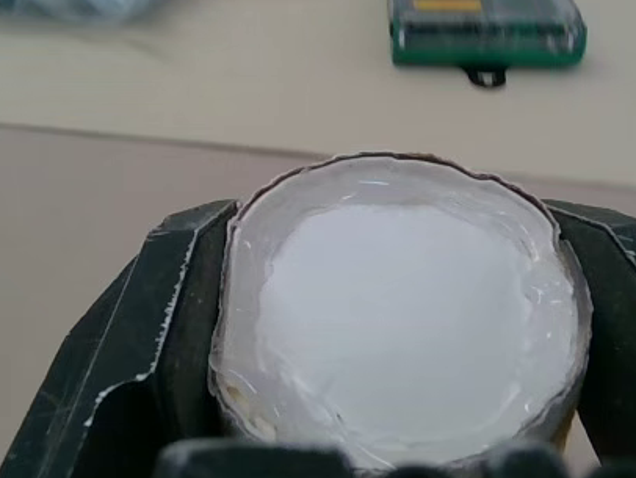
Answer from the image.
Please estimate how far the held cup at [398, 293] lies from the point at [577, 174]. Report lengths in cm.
It comes to 23.2cm.
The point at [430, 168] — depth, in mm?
The point at [430, 168] sits about 93mm away.
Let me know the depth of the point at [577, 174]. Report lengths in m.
I'd say 0.280m.
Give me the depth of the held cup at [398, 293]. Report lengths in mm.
About 79mm.
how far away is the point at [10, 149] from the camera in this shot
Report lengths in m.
0.300m.
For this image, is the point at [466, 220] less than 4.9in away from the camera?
yes
